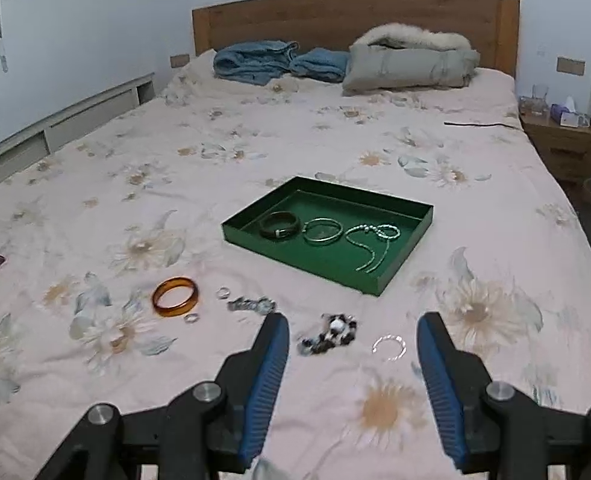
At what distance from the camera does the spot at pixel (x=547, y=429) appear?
Approximately 0.06 m.
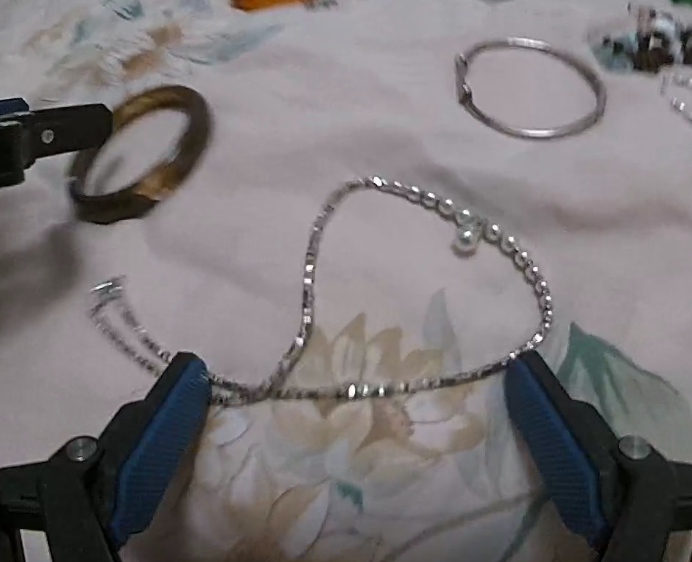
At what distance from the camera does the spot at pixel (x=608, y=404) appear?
Approximately 0.10 m.
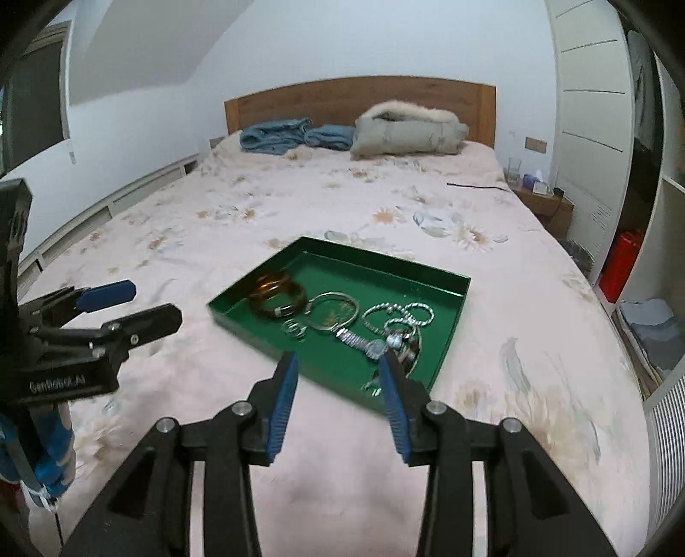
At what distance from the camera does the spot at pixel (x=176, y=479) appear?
Approximately 0.05 m.
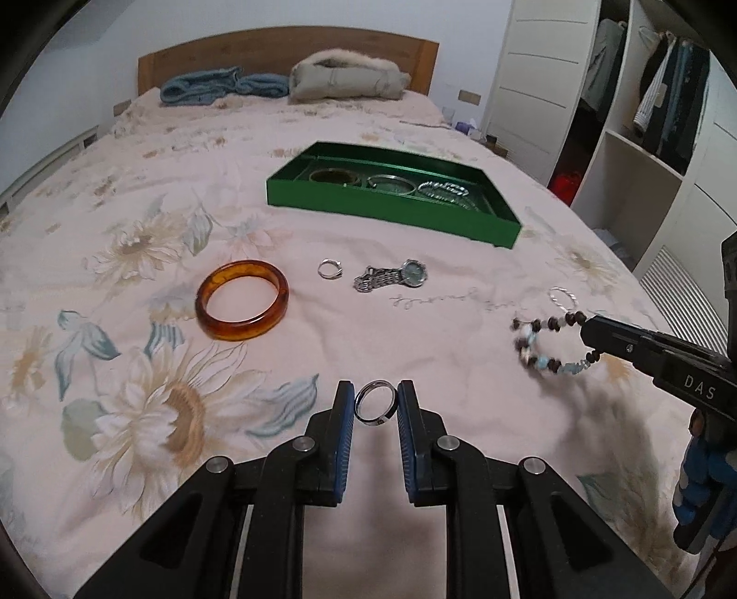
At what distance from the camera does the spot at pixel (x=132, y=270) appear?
Approximately 0.20 m.
